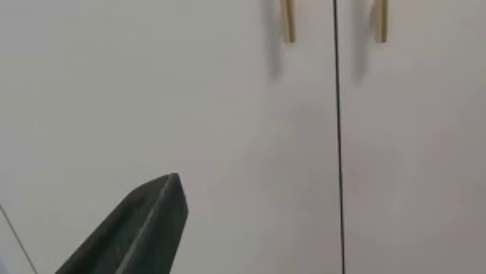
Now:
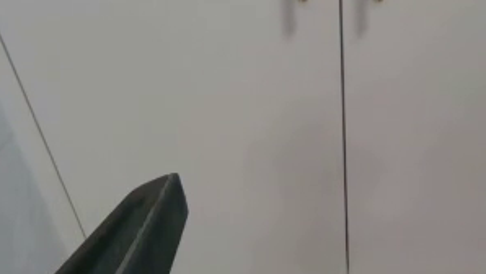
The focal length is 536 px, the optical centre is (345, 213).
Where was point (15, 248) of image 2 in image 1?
out of view
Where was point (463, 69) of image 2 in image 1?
[481, 116]
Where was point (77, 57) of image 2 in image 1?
[26, 103]
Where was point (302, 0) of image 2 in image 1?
[290, 39]
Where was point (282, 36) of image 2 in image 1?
[267, 79]
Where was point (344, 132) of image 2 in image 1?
[341, 185]
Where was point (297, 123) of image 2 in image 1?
[286, 175]
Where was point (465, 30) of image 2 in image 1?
[485, 72]
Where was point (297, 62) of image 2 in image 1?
[285, 108]
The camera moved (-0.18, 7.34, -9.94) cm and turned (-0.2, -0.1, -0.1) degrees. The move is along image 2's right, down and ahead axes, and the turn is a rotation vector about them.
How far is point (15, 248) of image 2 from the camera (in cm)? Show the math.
In image 1: out of view, so can't triangulate
Estimated depth ~ 72.2 cm
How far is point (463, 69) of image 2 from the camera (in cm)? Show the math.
In image 1: (481, 116)
Lens distortion: small
Corrected for the turn = (481, 116) rotated by (0.2, 0.1, 0.1) degrees = (482, 114)
Disparity in y = 114 - 69 = 45 px
Pixels from centre = 114 - 213 = -99 px
Depth = (focal length * move down - pixels from centre * move ahead) / disparity = (536 * 7.34 - (-99) * (-9.94)) / 45 = (3934.24 - 984.06) / 45 = 2950.18 / 45 = 65.6 cm
